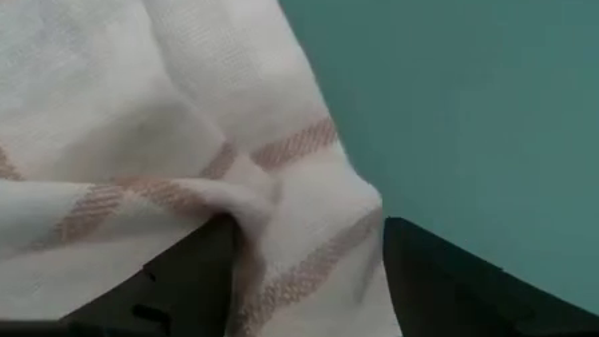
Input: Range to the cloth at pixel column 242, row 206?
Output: around 10.9 centimetres
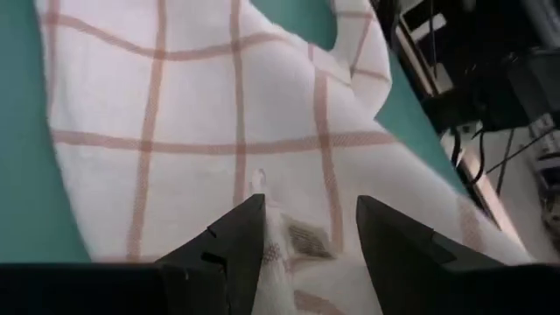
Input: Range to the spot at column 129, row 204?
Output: around 16.9 centimetres
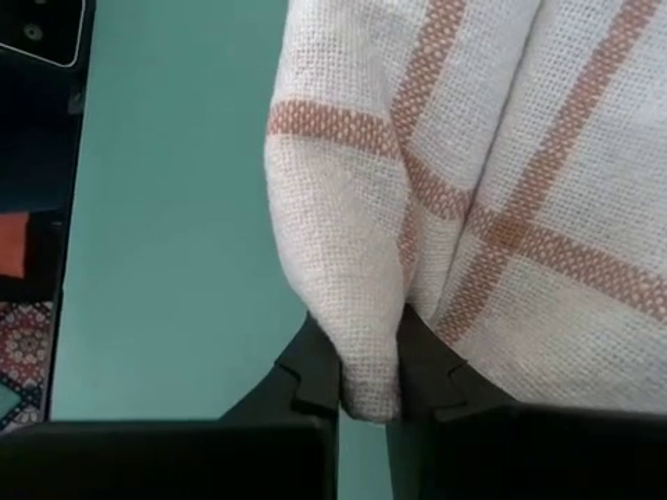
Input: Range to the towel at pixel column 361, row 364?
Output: around 8.2 centimetres
